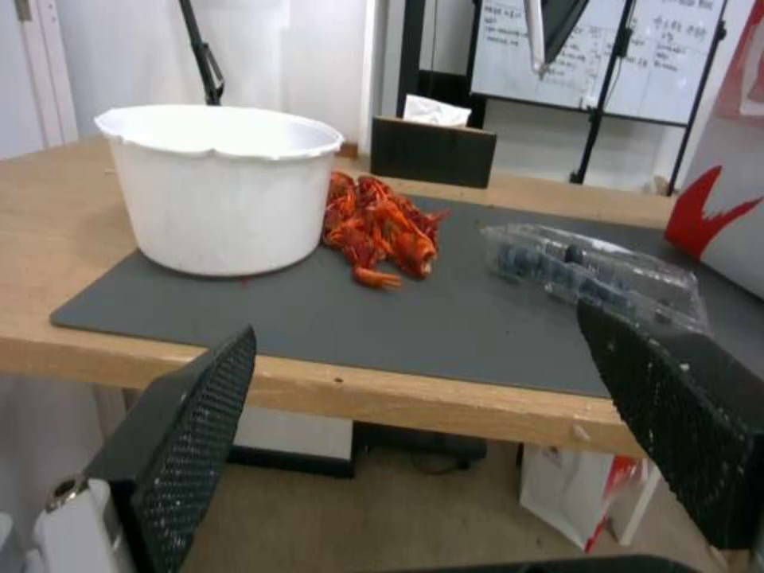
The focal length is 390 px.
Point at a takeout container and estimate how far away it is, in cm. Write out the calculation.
Location: (224, 184)
Opposite edges: (122, 187), (326, 195)
Span in the image = sqrt((326 - 122)^2 + (195 - 187)^2) = 204 px
Physical span: about 17.7 cm
Depth = focal length * physical span / span in the image = 390 * 17.7 / 204 = 33.8 cm
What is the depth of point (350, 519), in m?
1.10
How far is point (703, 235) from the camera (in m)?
0.52
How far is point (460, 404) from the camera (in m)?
0.26
